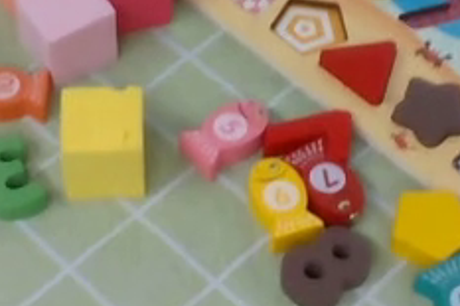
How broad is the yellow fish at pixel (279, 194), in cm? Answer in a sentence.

The span of the yellow fish at pixel (279, 194) from edge to edge is 2.3 cm.

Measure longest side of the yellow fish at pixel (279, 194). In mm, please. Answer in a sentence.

Physically, the yellow fish at pixel (279, 194) is about 41 mm in length.

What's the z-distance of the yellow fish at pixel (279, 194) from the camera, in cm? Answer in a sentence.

The estimated depth of the yellow fish at pixel (279, 194) from the camera is 49.5 cm.

